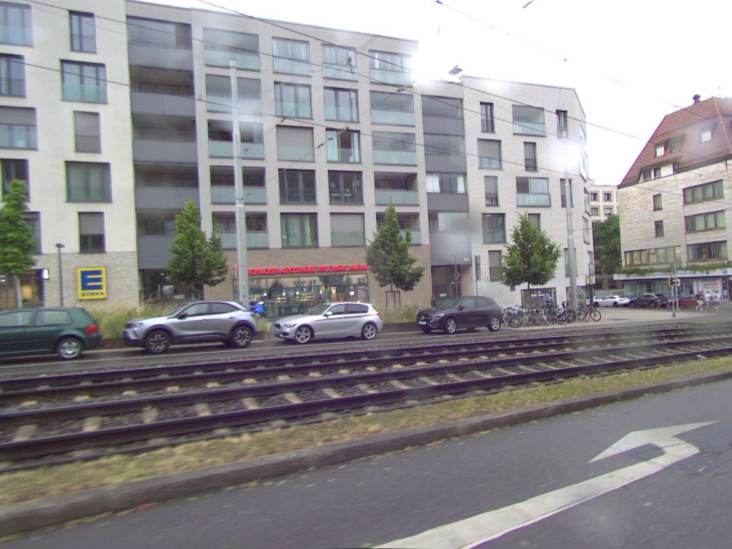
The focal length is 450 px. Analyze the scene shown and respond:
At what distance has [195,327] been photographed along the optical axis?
14.4 m

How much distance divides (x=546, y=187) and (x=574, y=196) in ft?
9.98

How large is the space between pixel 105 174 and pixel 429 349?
25.2 meters

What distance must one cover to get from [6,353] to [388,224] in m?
17.3

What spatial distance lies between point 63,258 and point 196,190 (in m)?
8.28

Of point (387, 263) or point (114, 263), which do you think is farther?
point (114, 263)

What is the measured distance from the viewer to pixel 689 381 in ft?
22.7

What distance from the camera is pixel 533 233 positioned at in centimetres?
2757

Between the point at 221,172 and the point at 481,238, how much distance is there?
66.2 ft

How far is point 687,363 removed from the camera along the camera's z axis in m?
7.80

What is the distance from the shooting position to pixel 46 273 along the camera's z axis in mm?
26091

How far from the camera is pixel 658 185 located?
177 feet

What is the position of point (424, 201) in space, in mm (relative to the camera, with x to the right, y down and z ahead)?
(4467, -5303, 33910)

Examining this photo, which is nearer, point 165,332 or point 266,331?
point 165,332

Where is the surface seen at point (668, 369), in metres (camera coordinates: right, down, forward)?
(5.05, 1.52, 7.39)

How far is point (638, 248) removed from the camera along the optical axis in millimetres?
57230

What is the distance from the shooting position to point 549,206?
37620 mm

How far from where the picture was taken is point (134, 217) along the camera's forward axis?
94.0 ft

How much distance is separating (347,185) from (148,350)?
2123 cm

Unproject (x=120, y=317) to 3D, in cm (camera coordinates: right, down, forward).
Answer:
(-869, 145, 1614)

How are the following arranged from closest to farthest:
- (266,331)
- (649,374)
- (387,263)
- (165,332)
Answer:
(649,374) < (165,332) < (266,331) < (387,263)

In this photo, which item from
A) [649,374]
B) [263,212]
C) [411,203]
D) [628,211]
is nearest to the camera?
[649,374]

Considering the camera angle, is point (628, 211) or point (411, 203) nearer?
point (411, 203)
